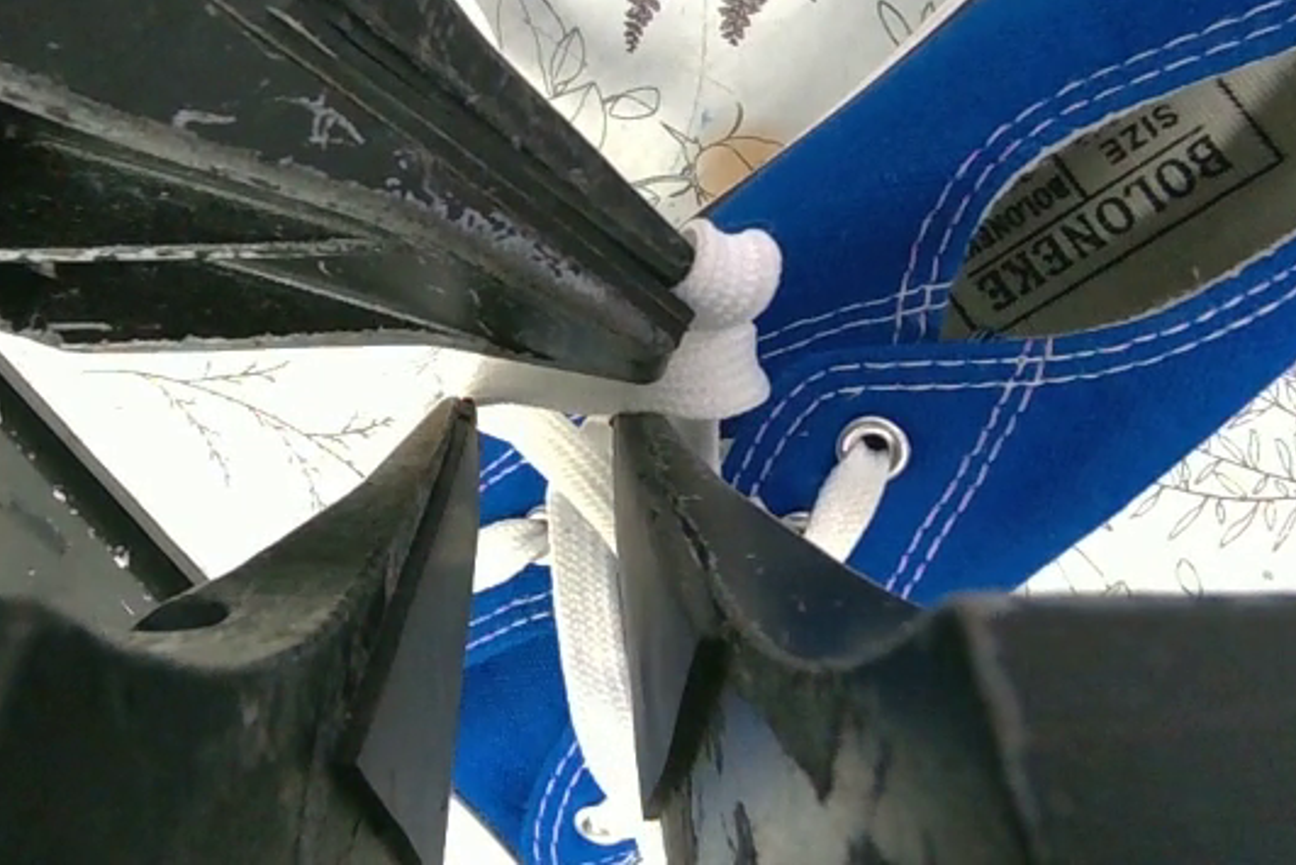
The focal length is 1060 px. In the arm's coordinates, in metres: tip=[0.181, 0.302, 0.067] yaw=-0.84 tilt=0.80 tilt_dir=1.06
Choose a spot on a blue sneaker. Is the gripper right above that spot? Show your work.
Blue sneaker: pixel (1194, 115)
Where the gripper would land: (542, 421)
Gap right in the image ≈ 0.088 m
Gap up in the image ≈ 0.043 m
Image right, in the arm's axes = (cos(yaw), sin(yaw)) = (cos(-0.84), sin(-0.84)) = (0.667, -0.745)
Image up, in the arm's axes = (-sin(yaw), cos(yaw)) = (0.745, 0.667)
Move = gap right × image right + gap up × image up = 0.088 × (0.667, -0.745) + 0.043 × (0.745, 0.667) = (0.091, -0.037) m
Goal = tip + move = (0.181, 0.302) + (0.091, -0.037) = (0.272, 0.265) m
Distance to move = √(0.091² + (-0.037)²) = 0.098 m
Lined up (within 0.02 m)? 0.098 ≥ 0.02, so no
